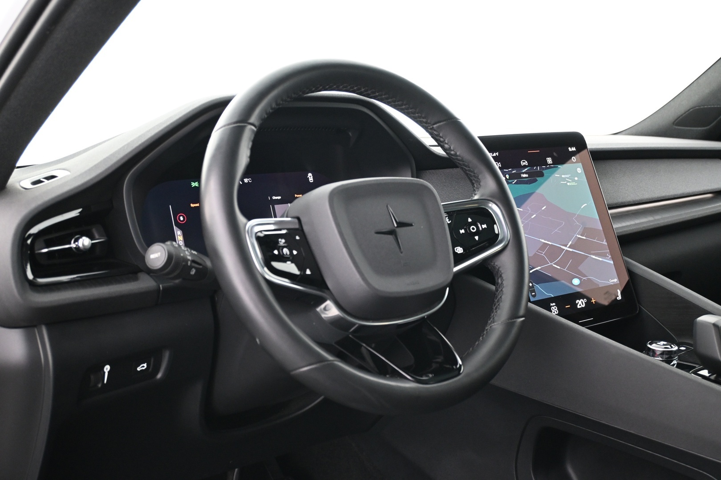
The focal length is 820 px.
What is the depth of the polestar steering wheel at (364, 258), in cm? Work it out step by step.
Endpoints: (366, 65), (366, 412)
Real size ≈ 34.4 cm
Size in the image = 412 - 65 = 347 px
Depth = focal length * real size / size in the image = 820 * 34.4 / 347 = 81.3 cm
